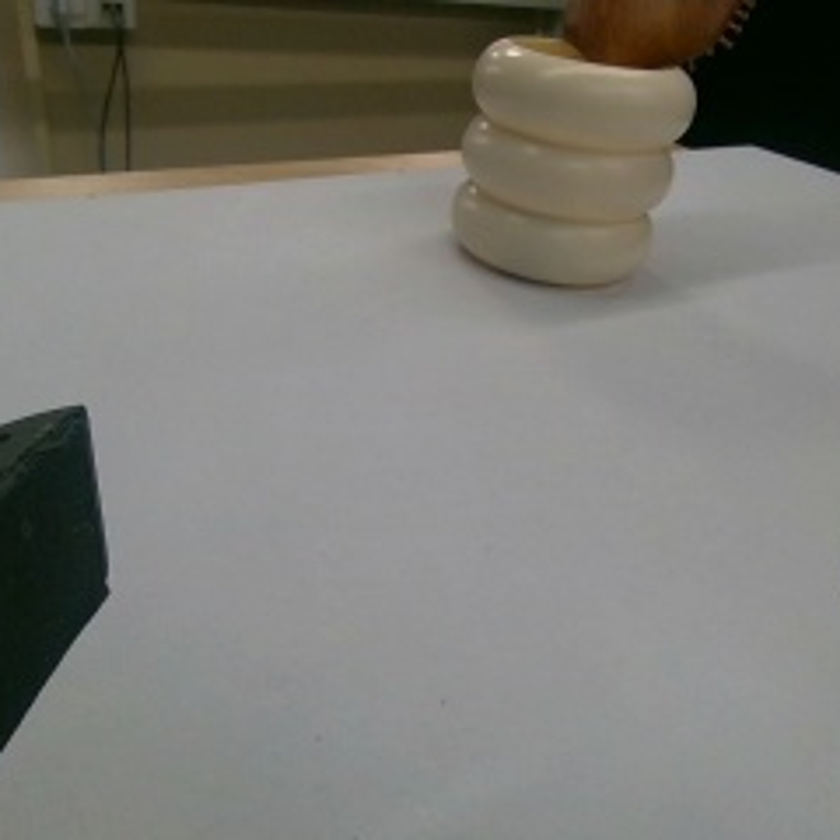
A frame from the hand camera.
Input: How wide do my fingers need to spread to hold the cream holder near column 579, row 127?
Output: Approximately 0.097 m.
